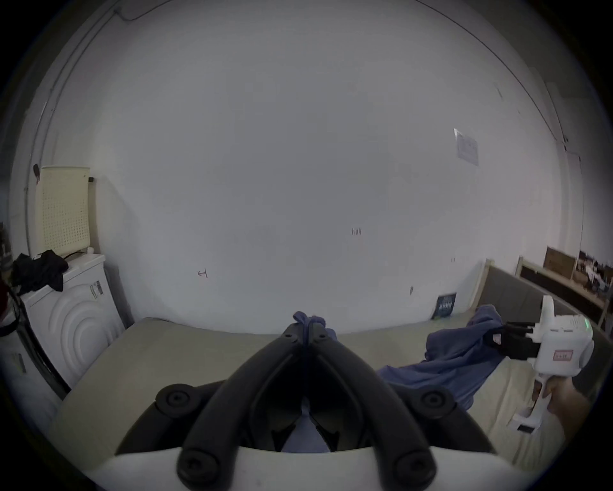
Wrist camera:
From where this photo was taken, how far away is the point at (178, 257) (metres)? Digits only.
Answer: 0.683
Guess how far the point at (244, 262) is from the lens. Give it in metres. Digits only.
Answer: 0.708
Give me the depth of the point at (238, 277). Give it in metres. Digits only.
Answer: 0.719
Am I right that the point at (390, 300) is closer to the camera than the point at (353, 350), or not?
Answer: No.
